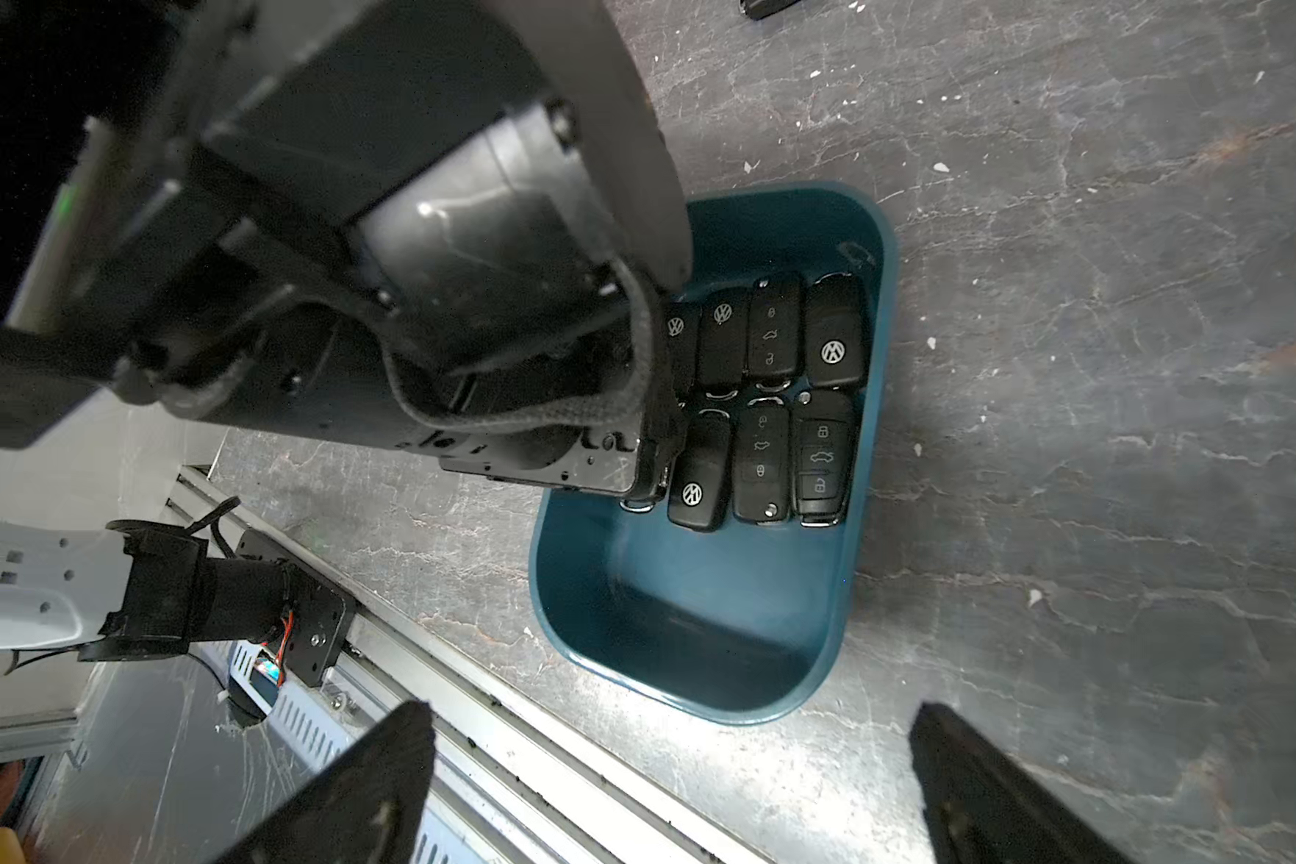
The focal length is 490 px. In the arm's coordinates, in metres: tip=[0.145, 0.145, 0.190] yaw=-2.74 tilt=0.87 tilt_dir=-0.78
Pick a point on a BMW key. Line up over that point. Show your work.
BMW key: at (761, 439)
Spot straight below the gripper: (803, 672)
Gap right in the picture ~ -0.025 m
Gap up in the picture ~ 0.108 m
Picture right, in the arm's axes = (cos(yaw), sin(yaw)) = (cos(-2.74), sin(-2.74)) = (-0.920, -0.391)
Picture up, in the arm's axes = (-sin(yaw), cos(yaw)) = (0.391, -0.920)
Move = gap right * picture right + gap up * picture up = -0.025 * (-0.920, -0.391) + 0.108 * (0.391, -0.920) = (0.065, -0.090) m
Target = tip + move = (0.145, 0.145) + (0.065, -0.090) = (0.210, 0.055) m
Distance to move = sqrt(0.065**2 + (-0.090)**2) = 0.111 m
Lined up before moving (within 0.02 m)? 0.111 >= 0.02, so no
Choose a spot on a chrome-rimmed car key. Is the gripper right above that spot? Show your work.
Chrome-rimmed car key: at (825, 420)
Spot straight below the gripper: (803, 672)
Gap right in the picture ~ 0.011 m
Gap up in the picture ~ 0.112 m
Picture right, in the arm's axes = (cos(yaw), sin(yaw)) = (cos(-2.74), sin(-2.74)) = (-0.920, -0.391)
Picture up, in the arm's axes = (-sin(yaw), cos(yaw)) = (0.391, -0.920)
Move = gap right * picture right + gap up * picture up = 0.011 * (-0.920, -0.391) + 0.112 * (0.391, -0.920) = (0.034, -0.107) m
Target = tip + move = (0.145, 0.145) + (0.034, -0.107) = (0.179, 0.038) m
Distance to move = sqrt(0.034**2 + (-0.107)**2) = 0.112 m
Lined up (within 0.02 m)? 0.112 >= 0.02, so no
